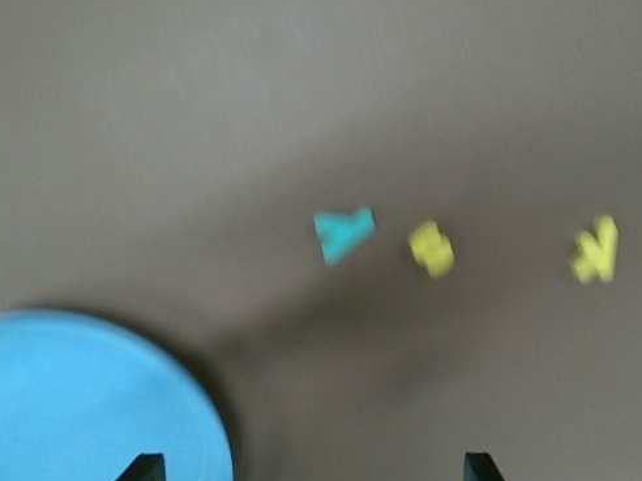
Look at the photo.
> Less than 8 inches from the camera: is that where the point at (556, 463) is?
no
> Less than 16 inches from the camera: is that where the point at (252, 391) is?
yes
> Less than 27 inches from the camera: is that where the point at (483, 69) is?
yes
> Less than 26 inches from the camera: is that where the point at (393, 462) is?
yes
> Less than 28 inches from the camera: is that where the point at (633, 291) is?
yes
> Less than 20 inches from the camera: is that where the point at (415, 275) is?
yes
